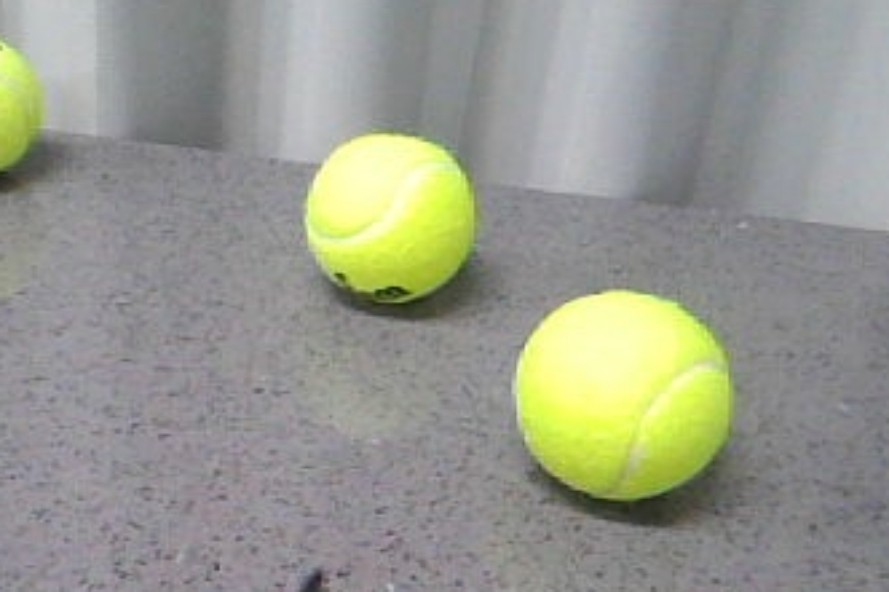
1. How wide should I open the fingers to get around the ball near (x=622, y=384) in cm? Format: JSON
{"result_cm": 6.5}
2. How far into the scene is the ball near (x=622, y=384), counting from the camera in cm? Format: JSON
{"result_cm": 39.6}
